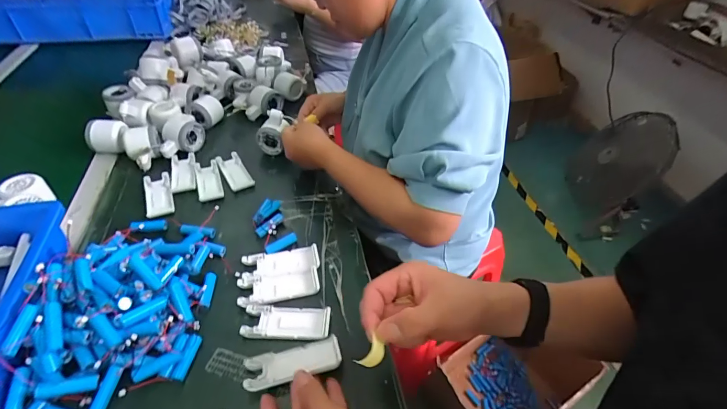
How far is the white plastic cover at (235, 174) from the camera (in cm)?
67.7
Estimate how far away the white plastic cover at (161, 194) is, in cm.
62.3
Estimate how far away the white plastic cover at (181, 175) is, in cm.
66.8
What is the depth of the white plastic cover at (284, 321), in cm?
45.8
